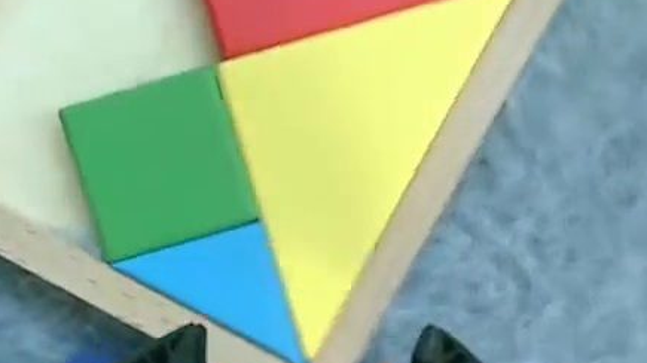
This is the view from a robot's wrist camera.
Is the green square thinner than 0.06 meters in width? yes
In the wrist camera's frame, what's the left/right, up/down and forward/back translation from the yellow triangle at pixel (339, 110) to the green square at pixel (164, 180)? left 0.04 meters; down 0.02 meters; forward 0.00 meters
